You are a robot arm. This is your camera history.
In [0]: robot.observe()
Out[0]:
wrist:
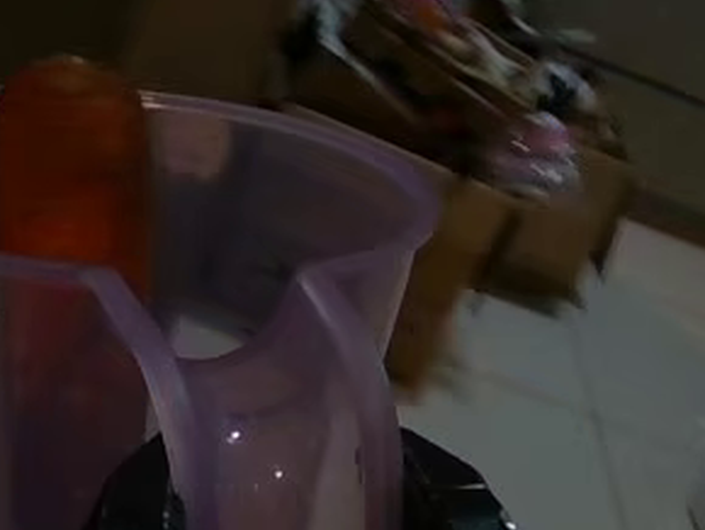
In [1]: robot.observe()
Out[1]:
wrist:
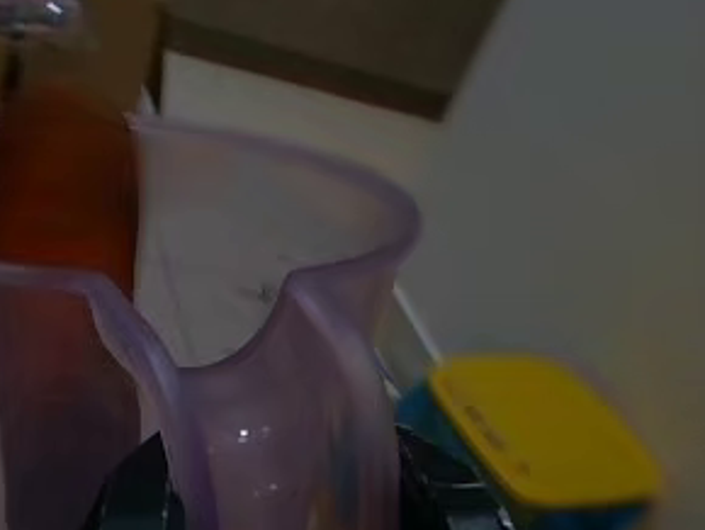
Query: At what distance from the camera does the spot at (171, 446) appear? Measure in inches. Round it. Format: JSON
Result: {"result_in": 3}
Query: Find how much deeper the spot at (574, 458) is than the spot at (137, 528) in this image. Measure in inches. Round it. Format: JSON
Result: {"result_in": 38}
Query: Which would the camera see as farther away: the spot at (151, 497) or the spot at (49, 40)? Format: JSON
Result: {"result": "spot at (49, 40)"}
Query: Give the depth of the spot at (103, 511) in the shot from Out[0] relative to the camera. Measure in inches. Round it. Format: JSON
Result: {"result_in": 3}
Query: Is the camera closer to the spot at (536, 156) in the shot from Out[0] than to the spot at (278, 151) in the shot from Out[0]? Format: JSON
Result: {"result": false}
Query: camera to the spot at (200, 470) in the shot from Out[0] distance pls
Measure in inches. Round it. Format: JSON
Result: {"result_in": 3}
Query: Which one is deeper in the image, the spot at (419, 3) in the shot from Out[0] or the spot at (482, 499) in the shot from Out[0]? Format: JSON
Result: {"result": "spot at (419, 3) in the shot from Out[0]"}
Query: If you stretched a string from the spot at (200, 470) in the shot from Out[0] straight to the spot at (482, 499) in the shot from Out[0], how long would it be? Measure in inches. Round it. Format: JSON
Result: {"result_in": 1}
